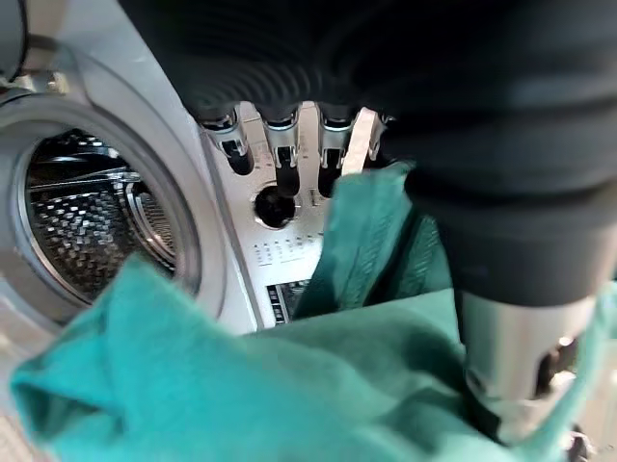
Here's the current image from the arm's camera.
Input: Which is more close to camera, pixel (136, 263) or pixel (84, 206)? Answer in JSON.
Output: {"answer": "pixel (136, 263)"}
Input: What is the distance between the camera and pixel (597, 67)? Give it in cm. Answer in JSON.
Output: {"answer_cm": 4.4}
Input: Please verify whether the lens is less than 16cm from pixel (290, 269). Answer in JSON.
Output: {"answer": false}
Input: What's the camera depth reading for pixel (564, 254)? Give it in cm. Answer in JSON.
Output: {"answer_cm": 5.9}
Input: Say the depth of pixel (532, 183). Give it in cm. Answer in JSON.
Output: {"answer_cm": 5.5}
